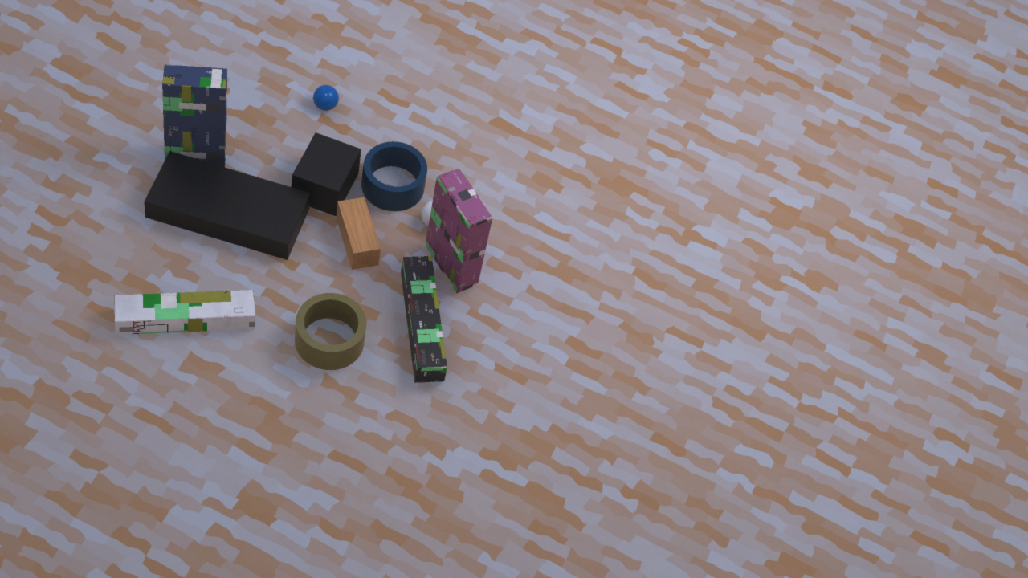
**Question:** I want to know how far the box @ column 327, row 172 is from the camera.
Options: 0.6 meters | 2.6 meters | 1.2 meters
**Answer:** 2.6 meters

**Question:** How far off is the ball @ column 325, row 97 from whoever took this picture?
Options: 2.8 meters | 1.5 meters | 5.2 meters
**Answer:** 2.8 meters

**Question:** What's the depth to the spot at column 170, row 145?
Options: 2.6 meters | 5.4 meters | 1.3 meters | 11.2 meters
**Answer:** 2.6 meters

**Question:** What depth would a depth sensor at the camera report for the spot at column 245, row 236?
Options: 2.6 meters | 5.0 meters
**Answer:** 2.6 meters

**Question:** Please tell me the depth of the spot at column 993, row 460 as seen from the camera.
Options: 2.6 meters | 1.6 meters | 1.0 meters
**Answer:** 2.6 meters

**Question:** Which of the two, the spot at column 858, row 201 or the spot at column 638, row 524, is further from the camera?
Options: the spot at column 638, row 524 | the spot at column 858, row 201
**Answer:** the spot at column 858, row 201

**Question:** How far is the spot at column 993, row 460 located from the spot at column 459, row 233?
Options: 0.5 meters | 0.3 meters | 0.2 meters | 0.8 meters
**Answer:** 0.8 meters

